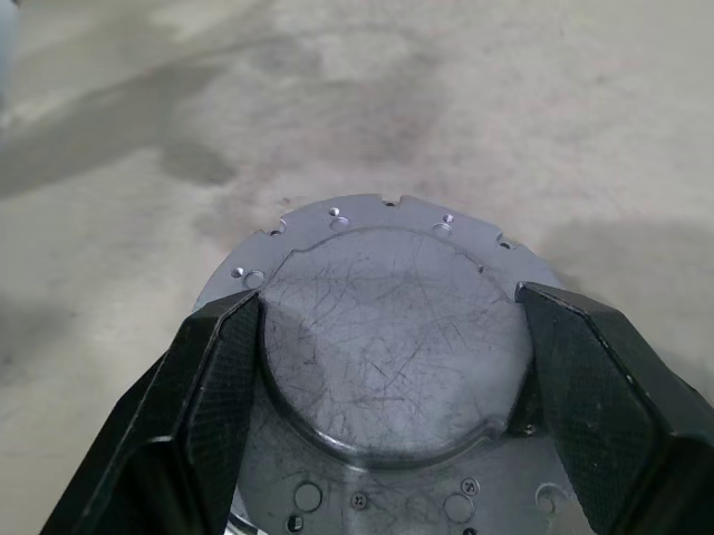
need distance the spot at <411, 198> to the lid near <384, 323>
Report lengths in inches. Around 1.7 inches
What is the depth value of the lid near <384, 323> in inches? Around 3.8 inches
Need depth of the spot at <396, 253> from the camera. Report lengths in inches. Around 4.2 inches
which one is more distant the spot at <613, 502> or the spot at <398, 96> The spot at <398, 96>
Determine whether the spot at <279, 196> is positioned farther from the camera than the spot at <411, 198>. Yes
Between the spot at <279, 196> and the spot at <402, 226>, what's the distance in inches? Around 3.4 inches
